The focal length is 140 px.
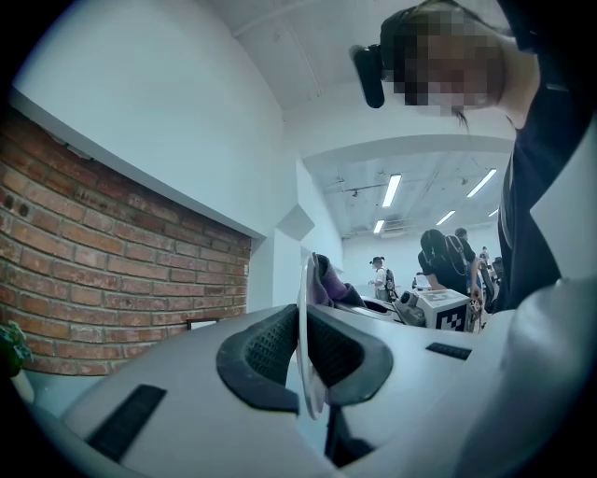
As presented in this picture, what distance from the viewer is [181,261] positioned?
497mm

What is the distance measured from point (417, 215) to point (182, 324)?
5664 mm

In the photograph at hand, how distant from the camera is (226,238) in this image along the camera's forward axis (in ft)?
2.46

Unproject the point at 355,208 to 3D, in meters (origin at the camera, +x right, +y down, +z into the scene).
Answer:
(1.616, -0.751, 3.750)

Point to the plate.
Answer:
[305, 294]

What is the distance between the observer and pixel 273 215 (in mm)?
931

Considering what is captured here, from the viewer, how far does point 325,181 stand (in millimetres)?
2852

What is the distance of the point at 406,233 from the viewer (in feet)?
14.71

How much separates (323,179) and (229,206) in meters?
2.56

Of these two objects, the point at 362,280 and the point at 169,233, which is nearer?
the point at 169,233

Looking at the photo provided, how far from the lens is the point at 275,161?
108.4cm

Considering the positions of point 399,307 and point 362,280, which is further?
point 362,280

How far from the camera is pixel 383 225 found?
448.3cm

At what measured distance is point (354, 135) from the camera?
3.329ft

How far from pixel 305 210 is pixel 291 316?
3.076 feet

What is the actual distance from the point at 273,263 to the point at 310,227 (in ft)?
1.66

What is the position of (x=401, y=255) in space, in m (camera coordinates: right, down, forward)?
(3.681, 0.707, 4.350)

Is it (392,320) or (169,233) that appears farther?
(169,233)
